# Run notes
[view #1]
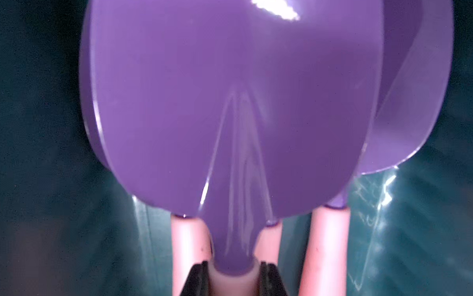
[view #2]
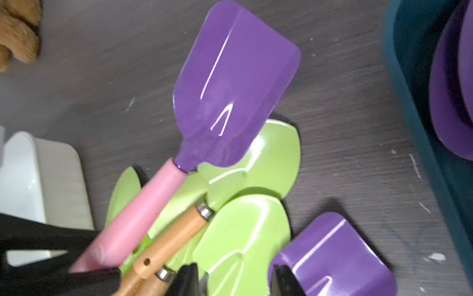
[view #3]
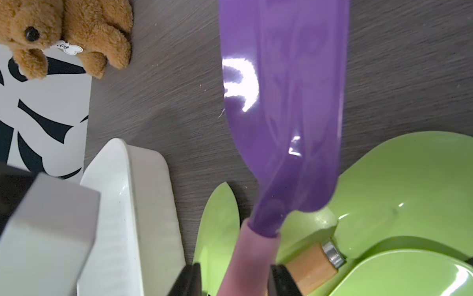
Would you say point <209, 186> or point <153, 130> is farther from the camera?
point <153, 130>
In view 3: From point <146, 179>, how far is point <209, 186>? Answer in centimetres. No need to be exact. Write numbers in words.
seven centimetres
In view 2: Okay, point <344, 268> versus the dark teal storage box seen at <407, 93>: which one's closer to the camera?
the dark teal storage box seen at <407, 93>
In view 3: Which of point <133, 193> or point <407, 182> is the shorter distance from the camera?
point <407, 182>
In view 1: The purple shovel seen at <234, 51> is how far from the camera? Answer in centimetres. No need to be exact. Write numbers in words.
six centimetres
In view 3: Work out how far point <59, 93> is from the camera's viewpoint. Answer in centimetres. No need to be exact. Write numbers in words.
sixty-three centimetres
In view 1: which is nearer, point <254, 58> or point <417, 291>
point <254, 58>
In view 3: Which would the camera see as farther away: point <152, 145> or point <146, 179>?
point <152, 145>
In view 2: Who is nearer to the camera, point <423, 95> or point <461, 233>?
point <461, 233>
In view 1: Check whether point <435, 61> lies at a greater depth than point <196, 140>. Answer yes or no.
yes
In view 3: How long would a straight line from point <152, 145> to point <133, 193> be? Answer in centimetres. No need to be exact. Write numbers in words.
twelve centimetres
